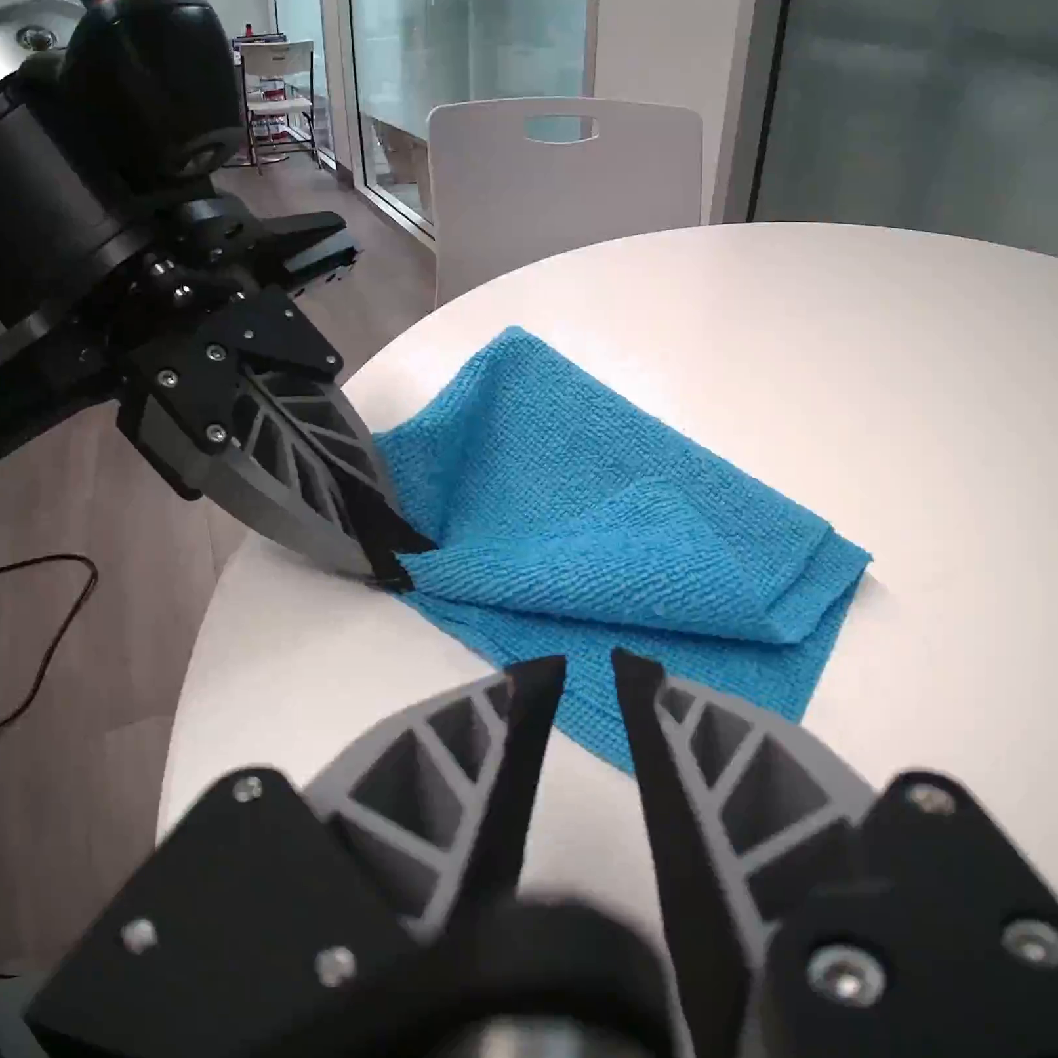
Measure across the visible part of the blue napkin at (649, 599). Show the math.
Actual size ≈ 15.4 cm
Endpoints: (386, 432), (808, 700)
Apparent size = √((808 - 386)² + (700 - 432)²) = 500 px
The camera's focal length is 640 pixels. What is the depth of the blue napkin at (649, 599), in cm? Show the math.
Distance = focal length · actual size / apparent size = 640 · 15.4 / 500 = 19.7 cm
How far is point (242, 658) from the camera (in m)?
0.17
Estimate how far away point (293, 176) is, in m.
4.05
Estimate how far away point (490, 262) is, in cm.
93.1
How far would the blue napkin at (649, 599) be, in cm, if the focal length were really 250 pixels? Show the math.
Distance = focal length · actual size / apparent size = 250 · 15.4 / 500 = 7.7 cm
